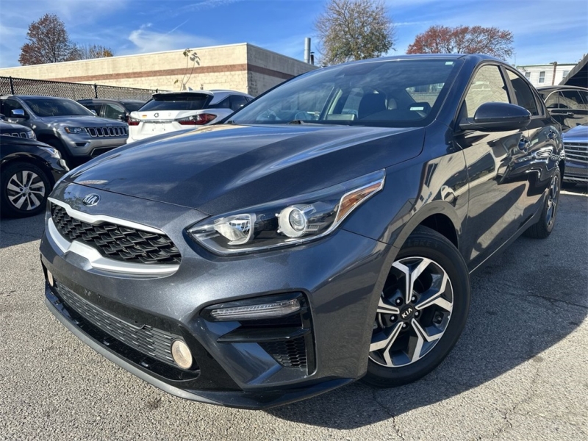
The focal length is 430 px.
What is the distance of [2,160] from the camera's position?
17.0 ft

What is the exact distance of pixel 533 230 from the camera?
4.39 meters

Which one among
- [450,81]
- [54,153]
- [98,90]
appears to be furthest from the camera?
[98,90]

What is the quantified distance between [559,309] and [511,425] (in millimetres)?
1428

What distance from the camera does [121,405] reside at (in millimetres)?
1976

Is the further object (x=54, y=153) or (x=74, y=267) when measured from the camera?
(x=54, y=153)

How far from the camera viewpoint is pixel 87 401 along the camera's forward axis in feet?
6.56

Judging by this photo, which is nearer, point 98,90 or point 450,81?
point 450,81

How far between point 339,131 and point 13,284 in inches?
110

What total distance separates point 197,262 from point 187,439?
80 cm

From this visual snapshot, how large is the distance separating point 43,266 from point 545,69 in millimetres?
80819

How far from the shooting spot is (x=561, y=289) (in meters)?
3.27

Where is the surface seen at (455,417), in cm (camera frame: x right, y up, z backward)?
(71, -87, -189)

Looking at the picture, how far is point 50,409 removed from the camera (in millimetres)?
1947

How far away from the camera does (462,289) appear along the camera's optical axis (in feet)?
7.12

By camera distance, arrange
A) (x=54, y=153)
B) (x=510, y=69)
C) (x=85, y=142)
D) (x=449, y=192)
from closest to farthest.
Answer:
(x=449, y=192), (x=510, y=69), (x=54, y=153), (x=85, y=142)

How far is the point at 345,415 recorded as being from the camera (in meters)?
1.91

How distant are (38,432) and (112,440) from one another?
13.2 inches

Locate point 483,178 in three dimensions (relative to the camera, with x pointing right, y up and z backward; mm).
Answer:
(1125, 246, -2531)

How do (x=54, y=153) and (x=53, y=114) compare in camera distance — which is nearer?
(x=54, y=153)

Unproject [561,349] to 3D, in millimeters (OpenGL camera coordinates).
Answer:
(1542, -742, -2461)

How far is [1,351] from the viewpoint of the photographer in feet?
7.89

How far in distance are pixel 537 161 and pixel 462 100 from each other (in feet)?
4.58
